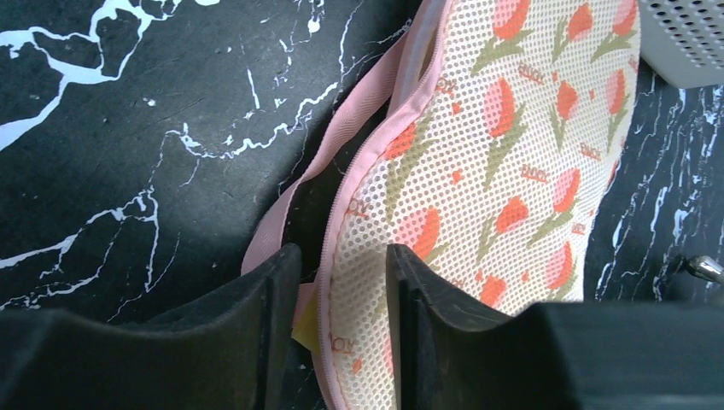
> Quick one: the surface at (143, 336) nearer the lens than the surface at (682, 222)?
yes
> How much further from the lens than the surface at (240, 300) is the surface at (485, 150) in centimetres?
Depth difference is 9 centimeters.
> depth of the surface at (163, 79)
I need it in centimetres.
It's roughly 15 centimeters from the lens.
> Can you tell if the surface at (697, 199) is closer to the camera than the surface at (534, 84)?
no
